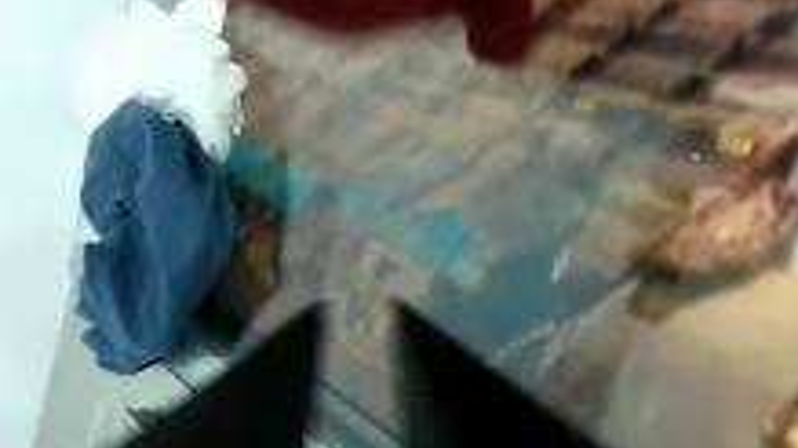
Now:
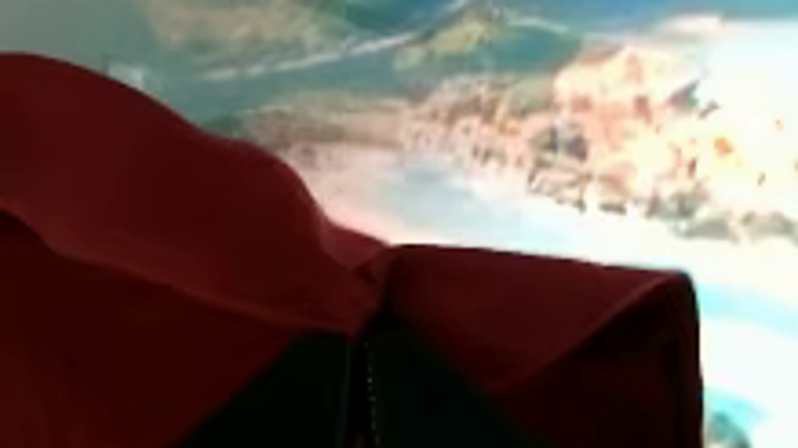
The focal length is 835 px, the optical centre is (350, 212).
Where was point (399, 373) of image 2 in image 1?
on the gripper
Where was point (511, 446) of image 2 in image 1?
on the gripper
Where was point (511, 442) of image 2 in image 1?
on the gripper
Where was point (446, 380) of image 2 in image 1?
on the gripper
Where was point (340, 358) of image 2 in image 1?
on the gripper
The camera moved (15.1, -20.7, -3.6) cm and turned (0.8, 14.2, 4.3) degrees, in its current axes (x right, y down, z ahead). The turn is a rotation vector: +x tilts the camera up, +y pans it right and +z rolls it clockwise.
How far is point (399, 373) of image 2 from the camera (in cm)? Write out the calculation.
Same point in image 1: it moves with the camera, so can't triangulate
Depth ≈ 15.6 cm
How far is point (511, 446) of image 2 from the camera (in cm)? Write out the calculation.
Same point in image 1: it moves with the camera, so can't triangulate
Depth ≈ 12.9 cm
